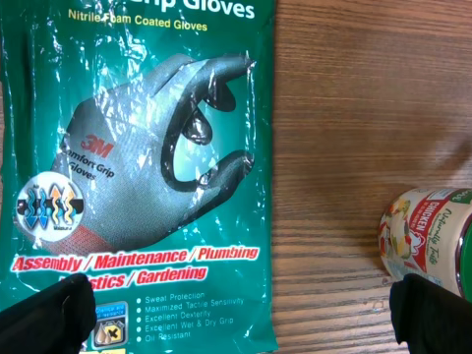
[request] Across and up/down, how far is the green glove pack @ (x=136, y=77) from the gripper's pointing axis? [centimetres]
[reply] left 5.3, up 4.8
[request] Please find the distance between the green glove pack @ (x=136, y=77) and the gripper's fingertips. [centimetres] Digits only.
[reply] 11.3
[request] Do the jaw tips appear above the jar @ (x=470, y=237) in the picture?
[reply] no
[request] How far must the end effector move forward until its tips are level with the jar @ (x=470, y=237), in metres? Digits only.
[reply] 0.043
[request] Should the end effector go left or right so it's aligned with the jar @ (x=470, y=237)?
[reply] right
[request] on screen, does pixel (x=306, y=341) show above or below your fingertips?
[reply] below
